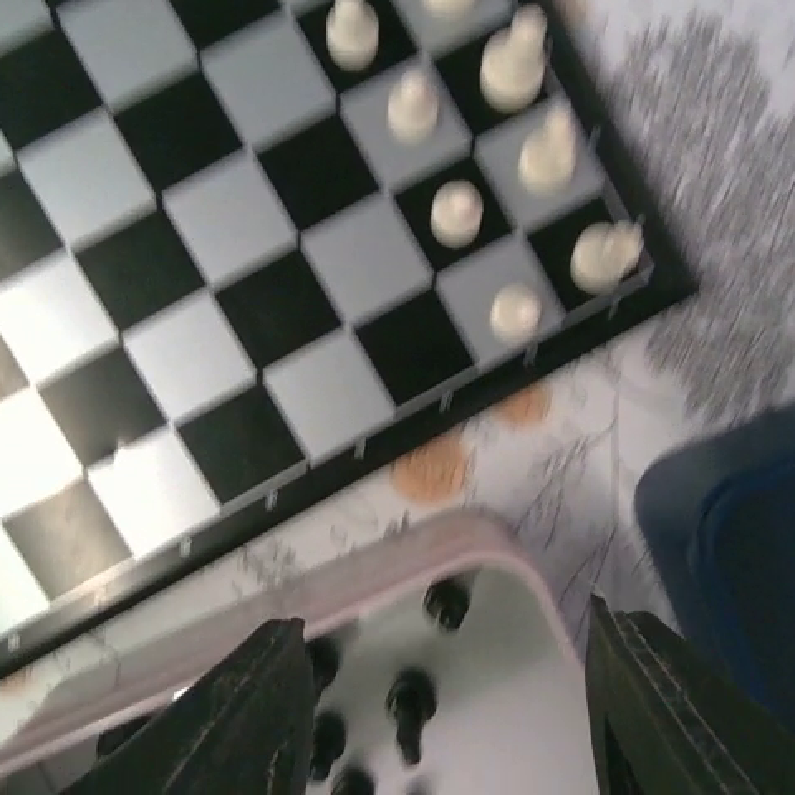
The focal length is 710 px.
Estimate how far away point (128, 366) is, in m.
0.224
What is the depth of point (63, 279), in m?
0.221
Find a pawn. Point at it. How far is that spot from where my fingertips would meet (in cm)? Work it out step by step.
Where the fingertips would meet: at (463, 656), depth ≈ 9.5 cm
Pawn: at (413, 691), depth ≈ 24.2 cm
Forward = object depth - fingertip depth = 24.2 - 9.5 = 14.7 cm
Right of the fingertips ≈ -1.4 cm
Down from the fingertips ≈ 6.4 cm
Distance = sqrt(forward^2 + right^2 + down^2) = sqrt(14.7^2 + (-1.4)^2 + 6.4^2) = 16.1 cm
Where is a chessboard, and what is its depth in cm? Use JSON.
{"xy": [214, 236], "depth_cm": 22.3}
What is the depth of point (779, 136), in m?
0.250
